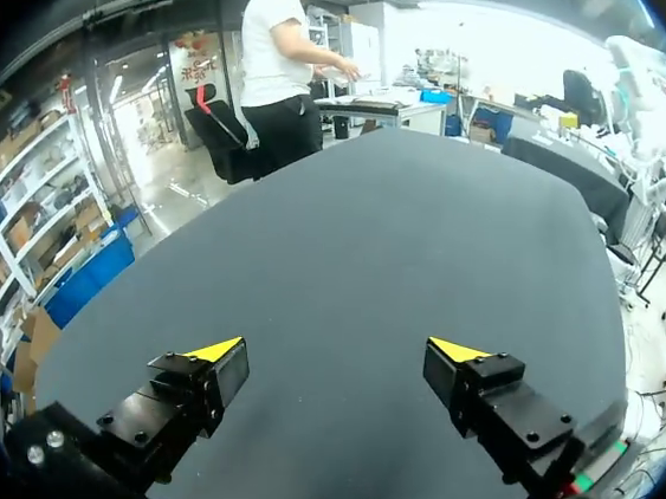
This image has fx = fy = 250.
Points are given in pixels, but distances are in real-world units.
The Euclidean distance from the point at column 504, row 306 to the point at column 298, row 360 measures 0.22 metres.
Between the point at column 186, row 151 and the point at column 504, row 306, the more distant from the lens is the point at column 186, row 151.
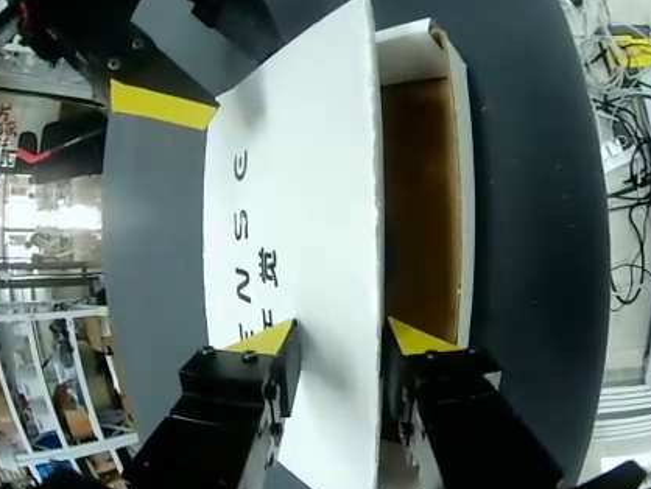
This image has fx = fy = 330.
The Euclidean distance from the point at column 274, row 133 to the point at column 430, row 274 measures 0.09 metres.
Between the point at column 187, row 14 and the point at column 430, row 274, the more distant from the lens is the point at column 187, row 14.
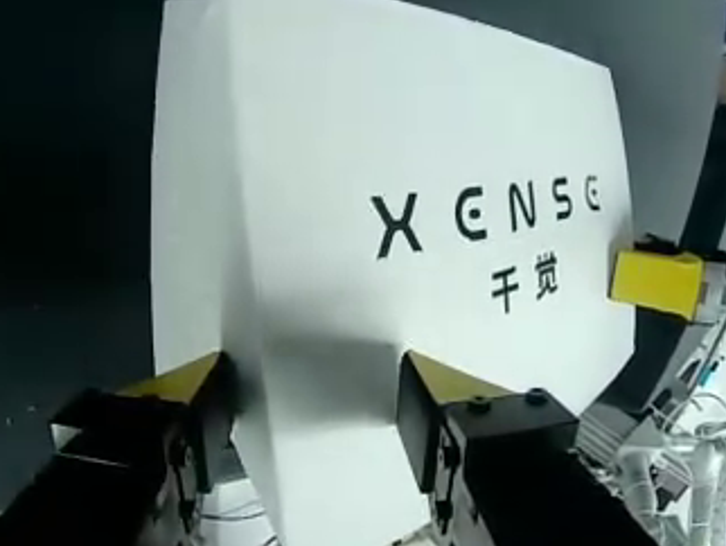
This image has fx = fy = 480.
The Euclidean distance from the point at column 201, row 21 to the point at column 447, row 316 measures 0.10 metres.
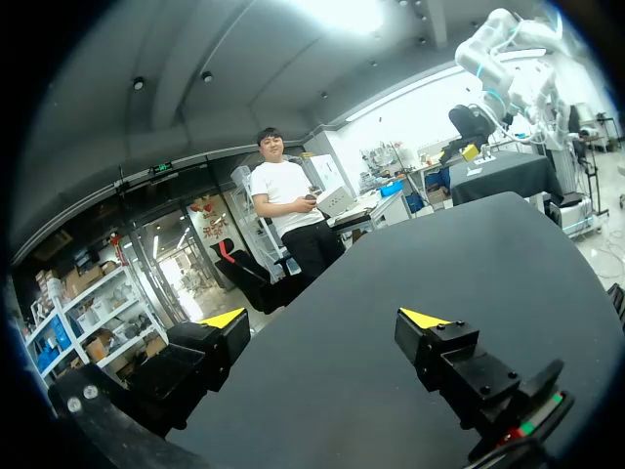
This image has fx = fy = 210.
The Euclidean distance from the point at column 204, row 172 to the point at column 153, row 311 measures 2.28 metres.
